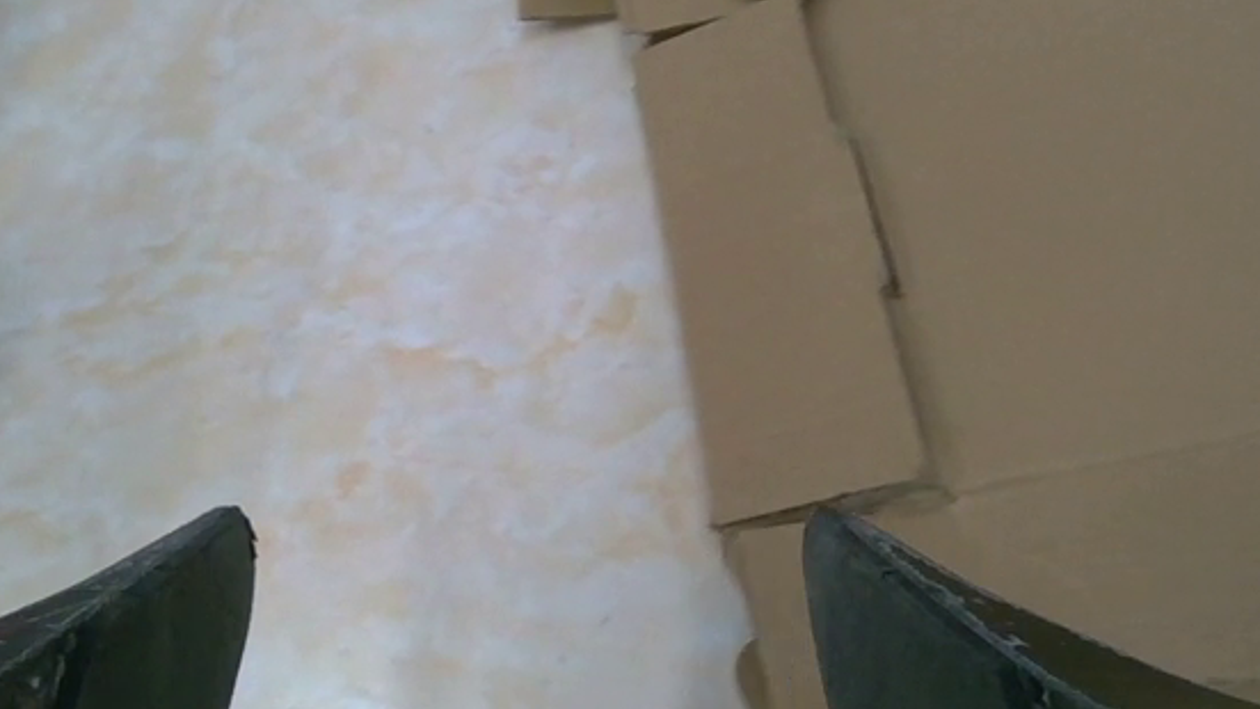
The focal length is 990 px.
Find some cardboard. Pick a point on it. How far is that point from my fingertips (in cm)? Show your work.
Where the fingertips would meet: pixel (527, 528), depth: about 14.9 cm
Cardboard: pixel (806, 417), depth: about 27.6 cm
Forward = object depth - fingertip depth = 27.6 - 14.9 = 12.7 cm
Right of the fingertips: about 7.4 cm
Down from the fingertips: about -1.3 cm
Total distance = sqrt(forward^2 + right^2 + down^2) = sqrt(12.7^2 + 7.4^2 + (-1.3)^2) = 14.8 cm
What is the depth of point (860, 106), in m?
0.31
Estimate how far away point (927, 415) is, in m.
0.27
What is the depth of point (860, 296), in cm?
28.4
